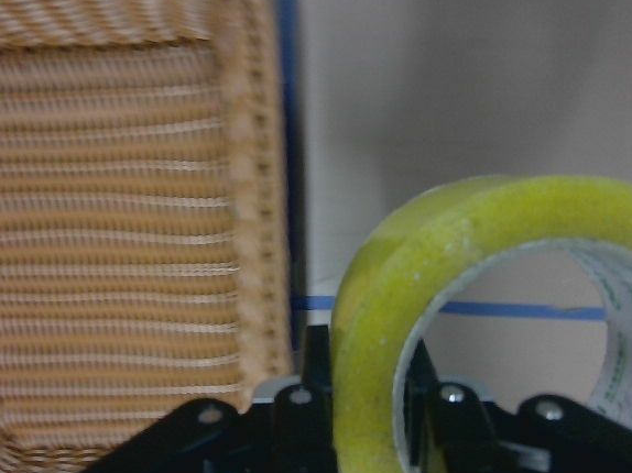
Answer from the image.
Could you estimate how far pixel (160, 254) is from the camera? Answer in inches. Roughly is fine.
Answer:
13 in
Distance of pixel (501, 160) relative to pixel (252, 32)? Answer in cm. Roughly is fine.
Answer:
17 cm
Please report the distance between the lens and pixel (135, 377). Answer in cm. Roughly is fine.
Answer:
34 cm
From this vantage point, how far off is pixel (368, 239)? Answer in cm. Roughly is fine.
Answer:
16 cm
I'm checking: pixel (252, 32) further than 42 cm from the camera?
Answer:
No
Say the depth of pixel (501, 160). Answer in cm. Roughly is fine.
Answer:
32 cm
